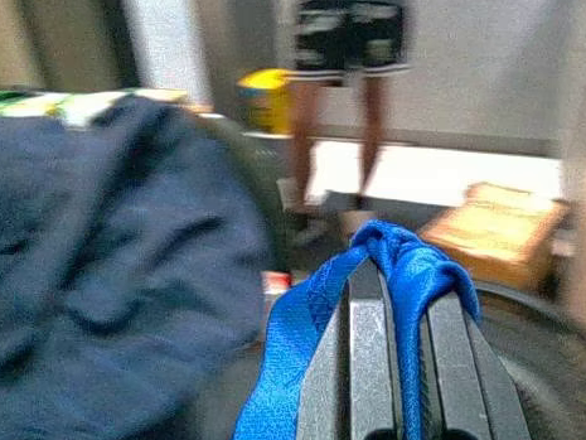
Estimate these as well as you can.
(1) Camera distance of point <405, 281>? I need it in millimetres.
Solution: 87 millimetres or so.
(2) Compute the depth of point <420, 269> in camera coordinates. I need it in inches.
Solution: It's roughly 3.5 inches from the lens.
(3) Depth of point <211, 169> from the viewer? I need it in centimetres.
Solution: The depth is 38.8 centimetres.
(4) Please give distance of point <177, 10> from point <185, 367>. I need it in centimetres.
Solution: Just about 100.0 centimetres.
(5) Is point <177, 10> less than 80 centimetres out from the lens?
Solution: No
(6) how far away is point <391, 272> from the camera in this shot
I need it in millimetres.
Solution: Somewhere near 93 millimetres.
